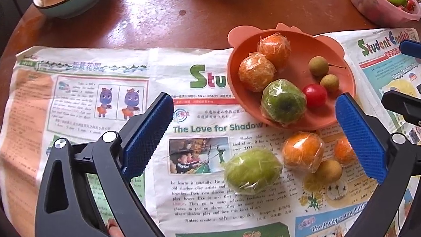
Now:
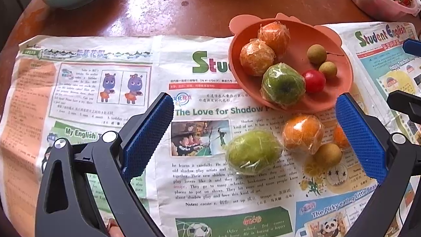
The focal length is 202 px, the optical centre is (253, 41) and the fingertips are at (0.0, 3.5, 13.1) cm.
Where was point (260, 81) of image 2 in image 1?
[260, 98]
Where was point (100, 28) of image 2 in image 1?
[96, 39]
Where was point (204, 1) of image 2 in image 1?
[202, 9]
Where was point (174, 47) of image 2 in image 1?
[171, 61]
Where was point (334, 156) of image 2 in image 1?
[334, 173]
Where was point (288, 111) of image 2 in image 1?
[289, 129]
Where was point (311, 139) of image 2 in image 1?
[311, 158]
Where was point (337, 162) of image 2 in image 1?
[338, 178]
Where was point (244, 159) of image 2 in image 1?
[243, 180]
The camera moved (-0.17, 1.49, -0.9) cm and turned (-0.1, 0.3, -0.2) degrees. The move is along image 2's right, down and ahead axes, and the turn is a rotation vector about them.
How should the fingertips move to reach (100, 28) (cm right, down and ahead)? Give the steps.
In image 1: (96, 39)
Lens distortion: too large to triangulate
Depth by eye ≈ 23.2 cm
Right of the camera ≈ -22.3 cm
Down from the camera ≈ -1.9 cm
Offset = (right, down, depth) - fingertips = (-22.3, -1.9, 23.2) - (0.0, 3.5, 13.1) = (-22.3, -5.4, 10.1) cm
Would the fingertips close on that exact spot? no
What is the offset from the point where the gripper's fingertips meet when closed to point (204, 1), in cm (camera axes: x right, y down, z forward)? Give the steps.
In image 1: (202, 9)
Lens distortion: small
With the camera's turn undone = (202, 9) rotated by (0.1, -0.3, 0.2) degrees = (201, 8)
Parallax in y = 8 - 1 = 7 px, too small to triangulate
Depth by eye ≈ 31.4 cm
Right of the camera ≈ -7.9 cm
Down from the camera ≈ -6.6 cm
Offset = (right, down, depth) - fingertips = (-7.9, -6.6, 31.4) - (0.0, 3.5, 13.1) = (-7.9, -10.1, 18.3) cm
Would the fingertips close on that exact spot? no
